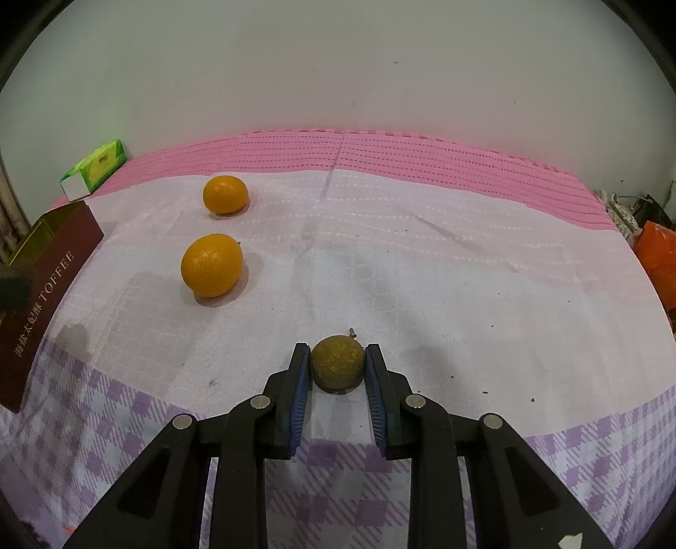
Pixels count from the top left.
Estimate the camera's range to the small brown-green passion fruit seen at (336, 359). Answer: Close to 10.2 cm.
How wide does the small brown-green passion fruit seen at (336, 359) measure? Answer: Just about 2.2 cm.
